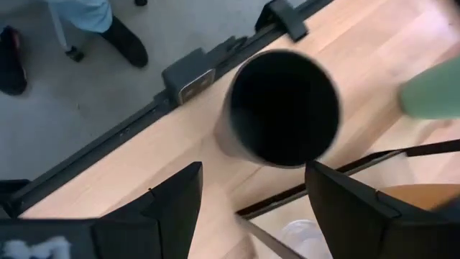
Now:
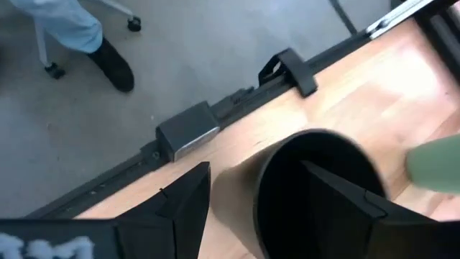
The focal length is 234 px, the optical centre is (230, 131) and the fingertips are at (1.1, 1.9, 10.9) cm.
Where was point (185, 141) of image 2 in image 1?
[186, 82]
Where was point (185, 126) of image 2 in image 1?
[184, 71]
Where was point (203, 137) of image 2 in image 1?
[201, 78]
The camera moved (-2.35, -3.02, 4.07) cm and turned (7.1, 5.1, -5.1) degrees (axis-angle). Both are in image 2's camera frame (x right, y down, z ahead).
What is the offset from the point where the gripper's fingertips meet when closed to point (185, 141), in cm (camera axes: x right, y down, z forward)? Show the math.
In image 1: (186, 82)
Lens distortion: small
Without the rotation = (186, 82) rotated by (-7.1, -5.1, 5.1) degrees = (168, 106)
Shift in y = 106 − 141 = -35 px
Pixels from centre = 106 − 131 = -25 px
Depth = (focal length × move down − pixels from centre × move ahead) ÷ shift = (234 × (-3.02) − (-25) × 4.07) ÷ (-35) = (-706.68 − (-101.75)) ÷ (-35) = -604.93 ÷ (-35) = 17.3 cm
Right of the camera = (x − centre x) × depth ÷ focal length = (185 − 230) × 17.3 ÷ 234 = -3.3 cm
Down from the camera = (y − centre y) × depth ÷ focal length = (141 − 131) × 17.3 ÷ 234 = 0.7 cm
From the fingertips = (right, down, depth) − fingertips = (-3.3, 0.7, 17.3) − (1.1, 1.9, 10.9) = (-4.4, -1.2, 6.4) cm
Between the fingers? no
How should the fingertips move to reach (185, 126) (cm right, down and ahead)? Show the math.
In image 1: (184, 71)
Lens distortion: small
Without the rotation = (184, 71) rotated by (-7.1, -5.1, 5.1) degrees = (168, 95)
Shift in y = 95 − 126 = -31 px
Pixels from centre = 95 − 131 = -36 px
Depth = (focal length × move down − pixels from centre × move ahead) ÷ shift = (234 × (-3.02) − (-36) × 4.07) ÷ (-31) = (-706.68 − (-146.52)) ÷ (-31) = -560.16 ÷ (-31) = 18.1 cm
Right of the camera = (x − centre x) × depth ÷ focal length = (185 − 230) × 18.1 ÷ 234 = -3.5 cm
Down from the camera = (y − centre y) × depth ÷ focal length = (126 − 131) × 18.1 ÷ 234 = -0.4 cm
From the fingertips = (right, down, depth) − fingertips = (-3.5, -0.4, 18.1) − (1.1, 1.9, 10.9) = (-4.6, -2.3, 7.2) cm
Between the fingers? no
